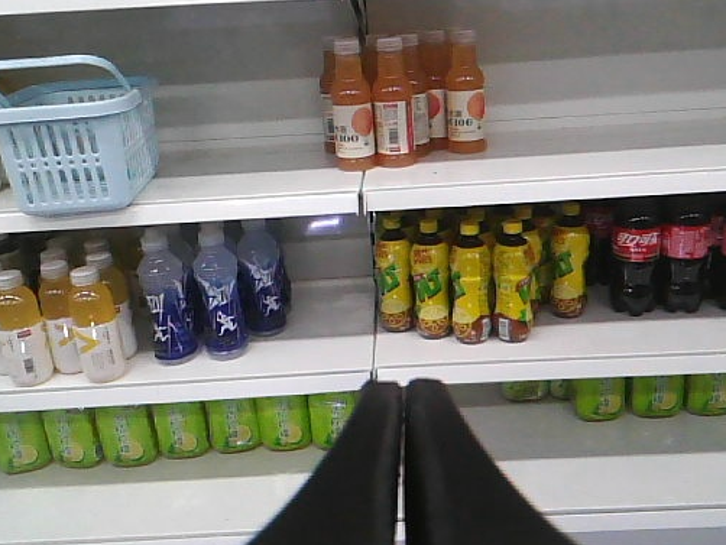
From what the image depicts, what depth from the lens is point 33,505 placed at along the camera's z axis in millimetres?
1314

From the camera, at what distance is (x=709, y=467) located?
4.051 feet

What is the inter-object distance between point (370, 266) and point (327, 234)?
4.36 inches

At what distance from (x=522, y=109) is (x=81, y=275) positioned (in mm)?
813

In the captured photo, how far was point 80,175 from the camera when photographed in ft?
3.267

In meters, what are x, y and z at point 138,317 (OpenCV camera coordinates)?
(-0.391, 0.078, 1.276)

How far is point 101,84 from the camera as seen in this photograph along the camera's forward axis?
118.8 cm

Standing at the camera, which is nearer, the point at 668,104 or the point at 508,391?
the point at 668,104

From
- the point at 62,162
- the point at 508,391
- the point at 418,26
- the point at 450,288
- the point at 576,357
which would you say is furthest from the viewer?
the point at 508,391

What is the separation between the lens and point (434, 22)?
1.269 metres

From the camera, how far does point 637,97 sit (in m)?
1.291

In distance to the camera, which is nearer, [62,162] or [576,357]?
[62,162]

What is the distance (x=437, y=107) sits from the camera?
3.921 ft

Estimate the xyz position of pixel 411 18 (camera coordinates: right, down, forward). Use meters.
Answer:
(0.086, -0.456, 1.268)

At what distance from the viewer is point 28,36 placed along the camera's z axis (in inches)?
51.66

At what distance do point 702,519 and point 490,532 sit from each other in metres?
1.258

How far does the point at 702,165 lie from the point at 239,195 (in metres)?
0.676

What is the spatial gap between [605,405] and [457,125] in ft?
2.028

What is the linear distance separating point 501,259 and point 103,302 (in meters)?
0.627

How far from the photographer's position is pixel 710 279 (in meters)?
1.236

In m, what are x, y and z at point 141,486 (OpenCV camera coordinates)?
(-0.400, 0.387, 1.334)

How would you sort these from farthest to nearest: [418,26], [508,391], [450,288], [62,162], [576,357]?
[508,391] > [418,26] > [450,288] > [576,357] > [62,162]

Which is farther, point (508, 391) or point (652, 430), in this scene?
point (508, 391)
